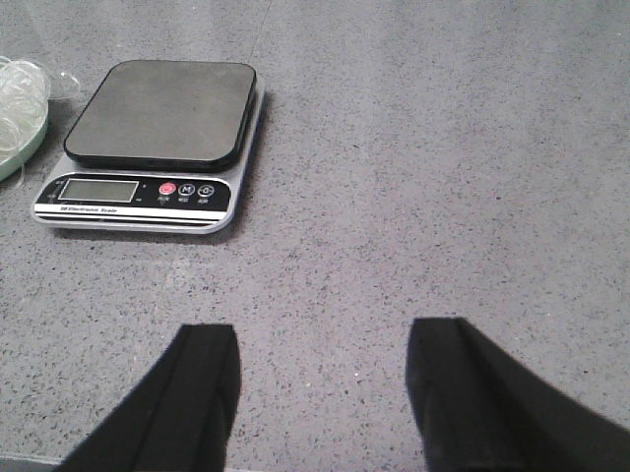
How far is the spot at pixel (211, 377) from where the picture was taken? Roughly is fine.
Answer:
9 cm
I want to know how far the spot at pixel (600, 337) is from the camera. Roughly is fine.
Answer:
30 cm
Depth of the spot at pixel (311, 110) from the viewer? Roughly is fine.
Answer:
47 cm
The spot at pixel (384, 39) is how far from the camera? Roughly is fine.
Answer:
56 cm
